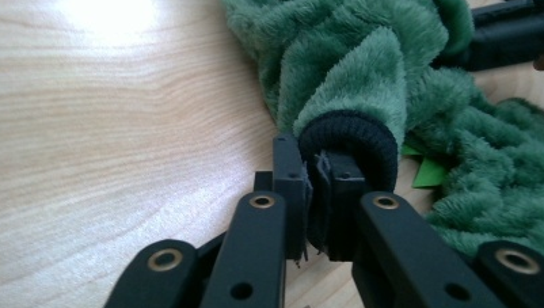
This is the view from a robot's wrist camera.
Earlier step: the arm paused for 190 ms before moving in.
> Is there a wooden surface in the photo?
Yes, there is a light wooden surface.
> What is the depth value of the point at (341,254)?
3.3 inches
> Please determine whether the black ribbed cuff at (350,135) is closer to the camera than the point at (533,90). (yes/no)
yes
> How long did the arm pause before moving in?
The arm paused for 190 ms.
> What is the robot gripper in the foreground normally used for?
Grasping and moving things.
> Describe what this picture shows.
A black gripper is at the black ribbed part of a fuzzy green fabric item lying on a light wooden surface.
